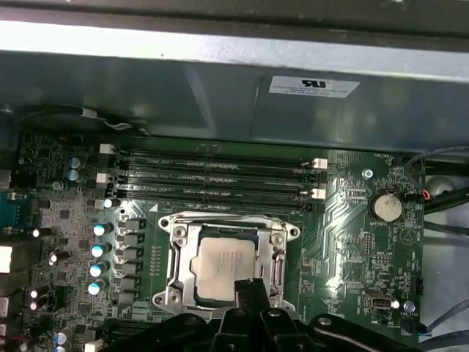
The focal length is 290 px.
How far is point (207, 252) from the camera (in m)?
0.203
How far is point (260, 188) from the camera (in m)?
0.212
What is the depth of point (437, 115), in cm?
12.7
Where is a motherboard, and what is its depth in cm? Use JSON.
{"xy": [147, 225], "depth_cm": 21.2}
